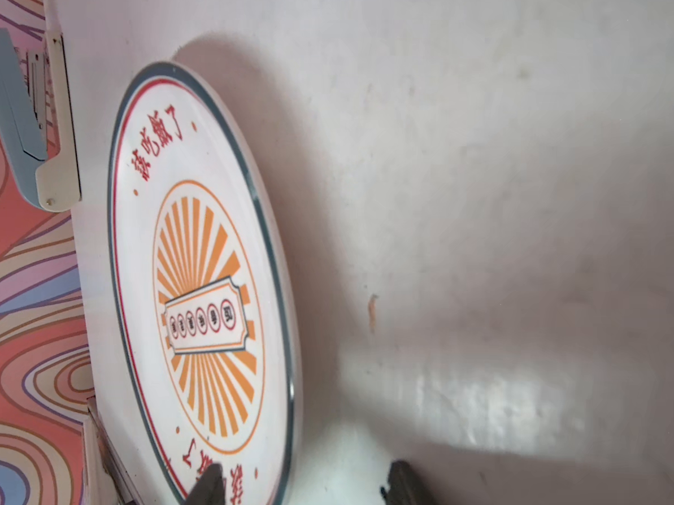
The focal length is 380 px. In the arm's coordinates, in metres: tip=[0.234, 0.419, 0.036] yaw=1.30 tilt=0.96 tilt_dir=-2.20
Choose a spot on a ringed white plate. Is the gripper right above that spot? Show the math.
Ringed white plate: at (199, 271)
Where the gripper would land: (355, 449)
Gap right in the image ≈ -0.081 m
Gap up in the image ≈ 0.037 m
Image right, in the arm's axes = (cos(yaw), sin(yaw)) = (cos(1.30), sin(1.30)) = (0.267, 0.964)
Image up, in the arm's axes = (-sin(yaw), cos(yaw)) = (-0.964, 0.267)
Move = gap right × image right + gap up × image up = -0.081 × (0.267, 0.964) + 0.037 × (-0.964, 0.267) = (-0.057, -0.068) m
Goal = tip + move = (0.234, 0.419) + (-0.057, -0.068) = (0.177, 0.351) m
Distance to move = √((-0.057)² + (-0.068)²) = 0.089 m
Lined up (within 0.02 m)? 0.089 ≥ 0.02, so no
